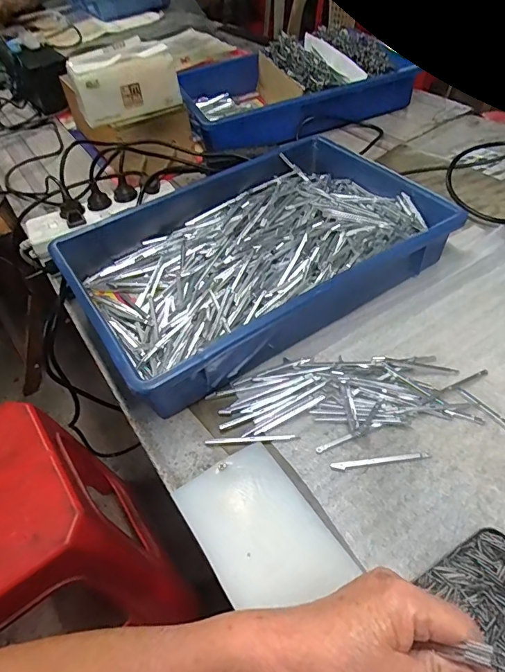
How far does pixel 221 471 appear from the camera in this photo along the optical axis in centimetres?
40.5

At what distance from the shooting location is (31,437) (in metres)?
0.631

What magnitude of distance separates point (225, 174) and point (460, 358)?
39.1 centimetres

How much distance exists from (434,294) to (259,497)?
1.038ft

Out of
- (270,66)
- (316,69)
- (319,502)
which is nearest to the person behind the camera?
(319,502)

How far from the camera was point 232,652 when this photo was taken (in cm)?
24.1

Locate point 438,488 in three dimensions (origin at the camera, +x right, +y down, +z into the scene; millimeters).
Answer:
(160, 131, 384)

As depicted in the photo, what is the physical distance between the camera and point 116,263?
59.2 centimetres

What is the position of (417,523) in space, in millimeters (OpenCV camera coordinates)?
(135, 154, 367)

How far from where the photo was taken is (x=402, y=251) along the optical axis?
495 millimetres

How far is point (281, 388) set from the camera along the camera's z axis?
45.9cm

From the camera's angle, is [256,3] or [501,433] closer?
[501,433]

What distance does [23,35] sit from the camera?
999 mm

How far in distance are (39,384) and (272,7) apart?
2.121 m

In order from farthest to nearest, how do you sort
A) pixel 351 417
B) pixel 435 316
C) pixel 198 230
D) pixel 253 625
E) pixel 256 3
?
1. pixel 256 3
2. pixel 198 230
3. pixel 435 316
4. pixel 351 417
5. pixel 253 625

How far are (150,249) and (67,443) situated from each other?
418 mm

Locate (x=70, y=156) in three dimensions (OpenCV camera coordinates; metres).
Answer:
(-0.264, -0.261, 0.647)

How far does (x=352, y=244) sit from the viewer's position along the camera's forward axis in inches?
21.37

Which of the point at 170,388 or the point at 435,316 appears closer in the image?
the point at 170,388

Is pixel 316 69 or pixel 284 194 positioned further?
pixel 316 69

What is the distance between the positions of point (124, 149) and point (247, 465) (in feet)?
1.682

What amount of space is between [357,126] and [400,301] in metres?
0.425

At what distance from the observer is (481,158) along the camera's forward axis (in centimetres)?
69.3
